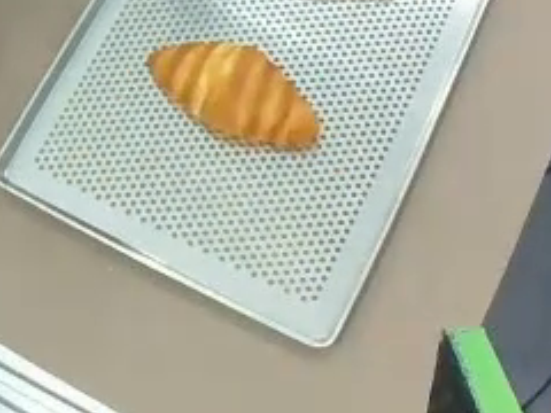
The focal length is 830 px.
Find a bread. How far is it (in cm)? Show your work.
Pixel: (233, 88)
Edges: (156, 80), (308, 104)
Apparent size = sqrt((308 - 156)^2 + (104 - 80)^2) = 154 px
True size: about 12.1 cm
Depth = focal length * true size / apparent size = 830 * 12.1 / 154 = 65.2 cm
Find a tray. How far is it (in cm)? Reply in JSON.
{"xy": [267, 230], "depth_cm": 63.4}
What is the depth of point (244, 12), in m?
0.700
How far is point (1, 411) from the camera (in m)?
0.739
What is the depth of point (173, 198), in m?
0.651
